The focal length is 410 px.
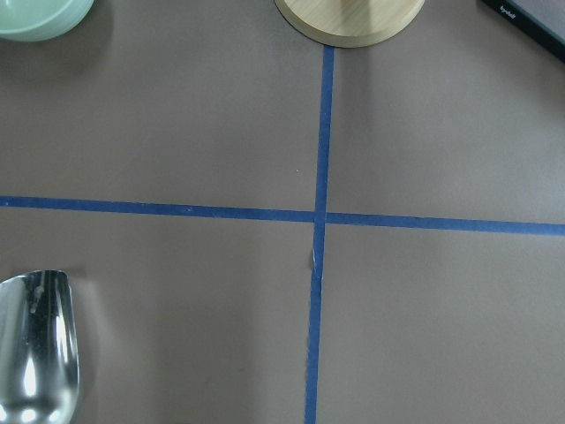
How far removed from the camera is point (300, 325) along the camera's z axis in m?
0.364

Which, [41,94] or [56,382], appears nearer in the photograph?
[56,382]

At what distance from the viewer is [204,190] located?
1.224 ft

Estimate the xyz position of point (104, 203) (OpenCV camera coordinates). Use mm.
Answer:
(-164, -6, 374)

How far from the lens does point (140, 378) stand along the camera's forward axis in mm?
366

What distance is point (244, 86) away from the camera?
0.377m

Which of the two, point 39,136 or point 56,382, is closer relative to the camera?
point 56,382

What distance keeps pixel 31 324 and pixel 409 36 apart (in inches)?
16.75

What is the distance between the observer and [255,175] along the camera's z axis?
1.223ft

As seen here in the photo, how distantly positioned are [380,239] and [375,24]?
0.635 feet

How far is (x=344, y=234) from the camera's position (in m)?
0.368

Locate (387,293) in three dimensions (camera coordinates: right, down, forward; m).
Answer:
(0.092, 0.074, 0.364)

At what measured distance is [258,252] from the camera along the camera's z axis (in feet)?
1.210

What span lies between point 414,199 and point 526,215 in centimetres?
10.1

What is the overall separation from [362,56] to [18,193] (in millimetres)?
342

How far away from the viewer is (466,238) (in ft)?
1.200

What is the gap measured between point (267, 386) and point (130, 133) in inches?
10.27

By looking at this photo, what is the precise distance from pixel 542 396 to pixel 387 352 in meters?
0.141

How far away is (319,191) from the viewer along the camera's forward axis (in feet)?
1.216

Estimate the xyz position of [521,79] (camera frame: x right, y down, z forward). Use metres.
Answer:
(0.218, -0.120, 0.373)
